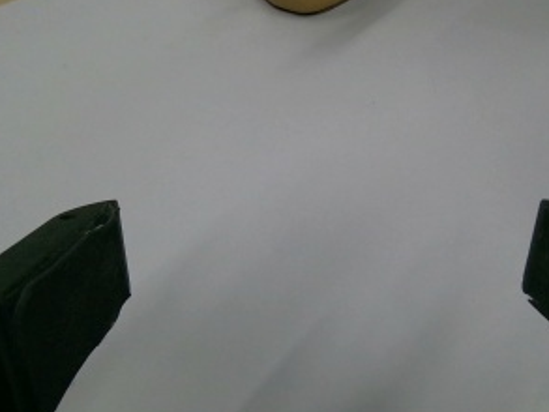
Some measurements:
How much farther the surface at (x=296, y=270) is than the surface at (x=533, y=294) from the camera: 0.07m.
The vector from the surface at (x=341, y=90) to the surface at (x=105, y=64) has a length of 0.14m.
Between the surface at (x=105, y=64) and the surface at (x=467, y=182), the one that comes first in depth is the surface at (x=467, y=182).
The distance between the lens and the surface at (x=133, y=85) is 0.24m.
